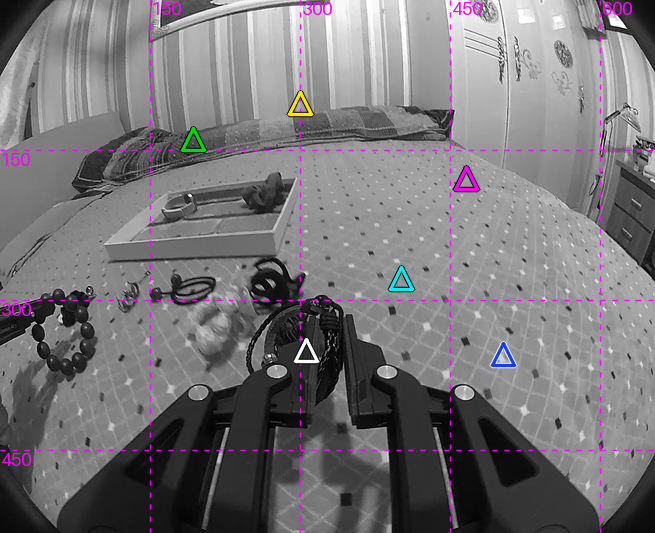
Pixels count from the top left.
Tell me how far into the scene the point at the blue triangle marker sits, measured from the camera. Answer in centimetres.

16.1 cm

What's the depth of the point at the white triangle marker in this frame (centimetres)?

8.8 cm

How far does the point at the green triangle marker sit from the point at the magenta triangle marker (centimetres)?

120.9 cm

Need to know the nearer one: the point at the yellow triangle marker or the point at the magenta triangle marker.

the point at the magenta triangle marker

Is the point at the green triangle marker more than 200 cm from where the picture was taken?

no

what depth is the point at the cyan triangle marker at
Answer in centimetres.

26.1 cm

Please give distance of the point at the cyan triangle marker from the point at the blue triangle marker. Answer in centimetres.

13.4 cm

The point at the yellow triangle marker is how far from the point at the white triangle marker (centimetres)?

181.9 cm

